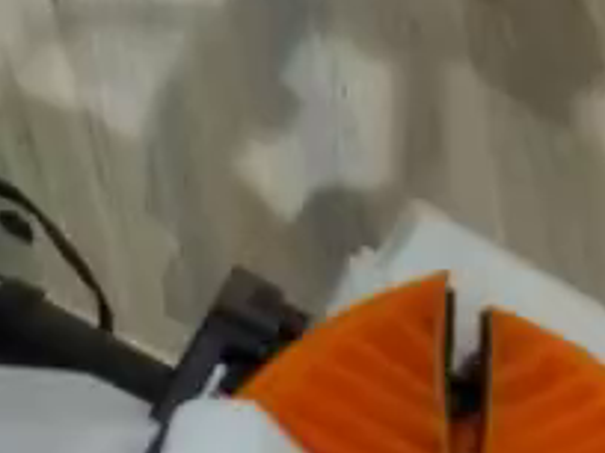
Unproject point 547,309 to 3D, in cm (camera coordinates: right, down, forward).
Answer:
(4.9, 1.7, 21.2)

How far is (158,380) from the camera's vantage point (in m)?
0.223

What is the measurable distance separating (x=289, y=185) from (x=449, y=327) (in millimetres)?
214

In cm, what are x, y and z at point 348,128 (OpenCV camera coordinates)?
(1.7, -3.4, 38.3)

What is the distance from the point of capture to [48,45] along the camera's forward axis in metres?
0.392

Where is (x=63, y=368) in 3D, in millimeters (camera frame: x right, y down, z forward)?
(-46, 28, 219)

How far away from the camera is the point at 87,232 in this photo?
15.83 inches

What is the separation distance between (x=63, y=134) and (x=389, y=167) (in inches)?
4.54

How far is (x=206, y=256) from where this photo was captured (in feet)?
1.305

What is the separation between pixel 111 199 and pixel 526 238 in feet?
0.488

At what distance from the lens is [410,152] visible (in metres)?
0.381

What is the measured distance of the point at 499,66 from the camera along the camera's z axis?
0.372 meters

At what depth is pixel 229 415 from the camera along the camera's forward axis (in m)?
0.161

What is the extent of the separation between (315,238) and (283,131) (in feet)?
0.130

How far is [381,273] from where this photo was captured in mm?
216

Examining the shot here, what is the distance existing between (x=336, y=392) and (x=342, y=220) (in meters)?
0.222

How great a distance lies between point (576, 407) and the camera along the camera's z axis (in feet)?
0.542

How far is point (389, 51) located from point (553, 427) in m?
0.232
